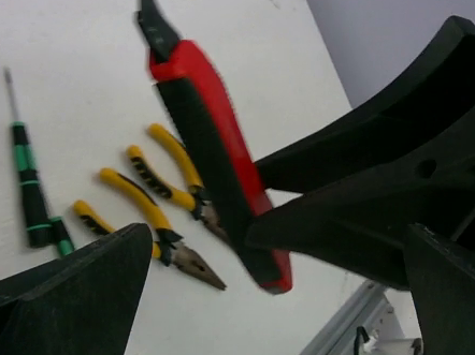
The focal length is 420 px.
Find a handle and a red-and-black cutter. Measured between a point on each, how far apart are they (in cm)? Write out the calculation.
Handle: at (37, 223), depth ≈ 30.5 cm
Red-and-black cutter: at (189, 85), depth ≈ 14.8 cm
Gap across the image ≈ 16.3 cm
Depth gap = 30.5 − 14.8 = 15.7 cm
Total distance = √(gap across the image² + depth gap²) = √(16.3² + 15.7²) = 22.6 cm
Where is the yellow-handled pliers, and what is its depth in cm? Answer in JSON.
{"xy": [171, 250], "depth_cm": 38.4}
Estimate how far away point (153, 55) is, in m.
0.142
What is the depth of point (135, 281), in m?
0.136
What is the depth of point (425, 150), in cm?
15.3
